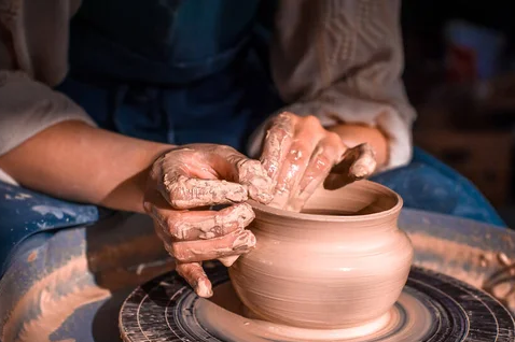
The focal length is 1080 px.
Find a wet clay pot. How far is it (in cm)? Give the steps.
Pixel: (326, 258)
Opposite edges: (238, 293), (402, 232)
Size in pixels = sqrt((402 - 238)^2 + (293 - 232)^2) = 175 px
Real size: about 13.2 cm
Distance from the camera = focal length * real size / size in pixels = 1080 * 13.2 / 175 = 81.5 cm
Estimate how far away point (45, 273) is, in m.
0.948
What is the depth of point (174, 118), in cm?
116.0
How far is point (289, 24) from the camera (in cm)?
117.7
